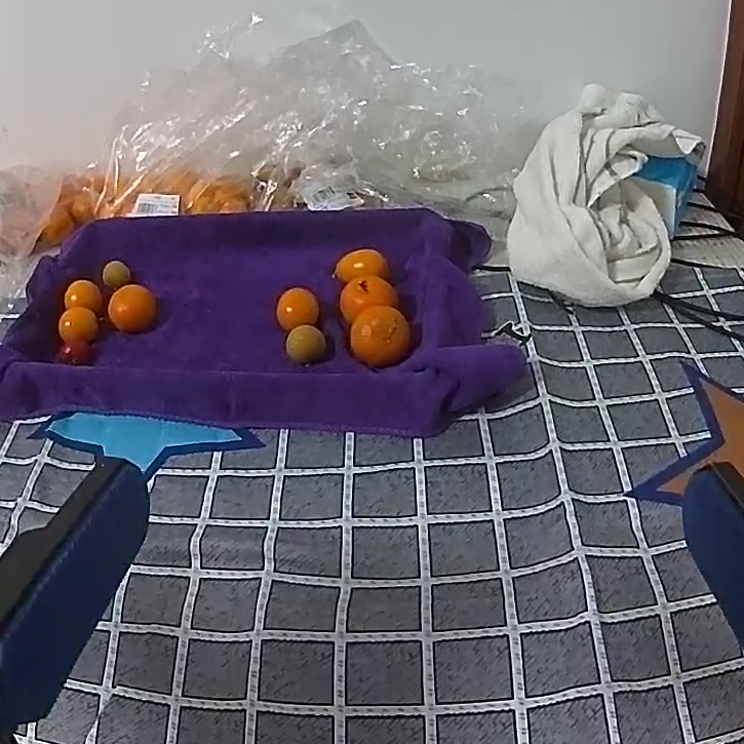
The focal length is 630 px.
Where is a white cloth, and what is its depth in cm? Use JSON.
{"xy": [588, 236], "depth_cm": 46.3}
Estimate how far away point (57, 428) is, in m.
0.39
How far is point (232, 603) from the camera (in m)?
0.29
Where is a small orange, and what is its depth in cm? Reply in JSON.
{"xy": [383, 338], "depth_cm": 42.4}
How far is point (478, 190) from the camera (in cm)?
61.7
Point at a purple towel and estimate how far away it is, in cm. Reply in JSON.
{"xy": [172, 375], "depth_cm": 38.8}
